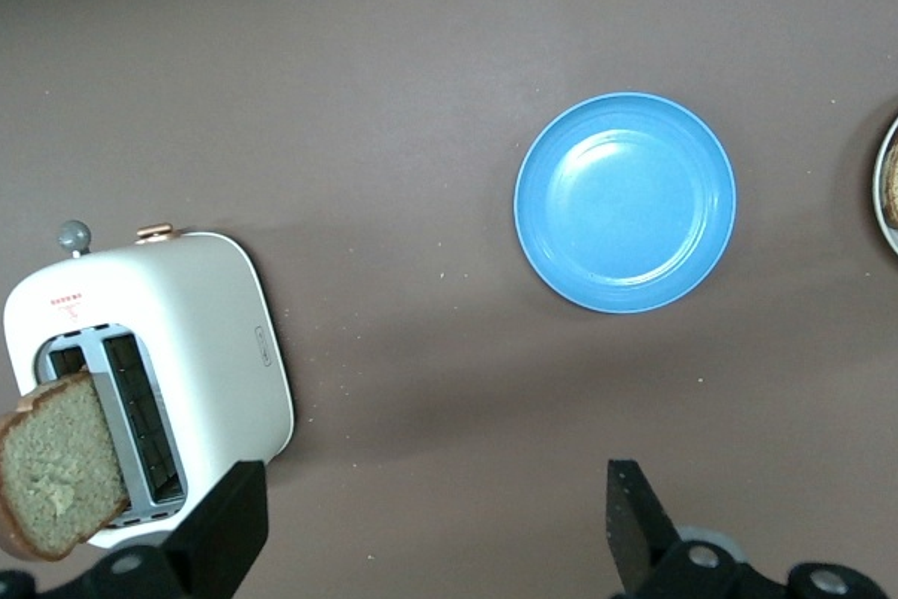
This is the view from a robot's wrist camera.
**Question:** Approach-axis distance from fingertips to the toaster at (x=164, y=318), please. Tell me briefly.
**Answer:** Looks like 24.5cm.

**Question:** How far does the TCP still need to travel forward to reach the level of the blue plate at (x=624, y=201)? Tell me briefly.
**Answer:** 37.6cm ahead.

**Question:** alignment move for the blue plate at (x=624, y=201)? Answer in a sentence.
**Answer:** Move the gripper 14.7cm right and 7.7cm up.

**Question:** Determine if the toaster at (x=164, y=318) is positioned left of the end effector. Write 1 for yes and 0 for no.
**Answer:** 1

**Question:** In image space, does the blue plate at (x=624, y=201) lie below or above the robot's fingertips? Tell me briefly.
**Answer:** In the picture, the blue plate at (x=624, y=201) is above the robot's fingertips.

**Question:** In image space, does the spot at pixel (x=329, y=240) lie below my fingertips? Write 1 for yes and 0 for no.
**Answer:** 0.

